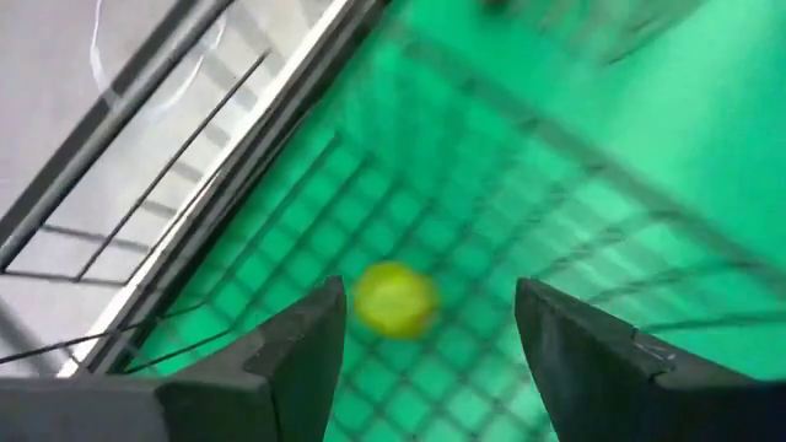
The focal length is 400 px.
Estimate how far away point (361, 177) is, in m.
0.276
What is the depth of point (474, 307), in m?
0.248
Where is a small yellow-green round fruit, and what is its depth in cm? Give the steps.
Pixel: (393, 301)
Edges: (356, 281), (434, 320)
Size in the image = √((434 − 356)² + (320 − 281)²) = 87 px
Actual size ≈ 4.8 cm
Depth = focal length × actual size / size in the image = 400 × 4.8 / 87 = 22.1 cm
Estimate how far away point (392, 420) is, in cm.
24.1
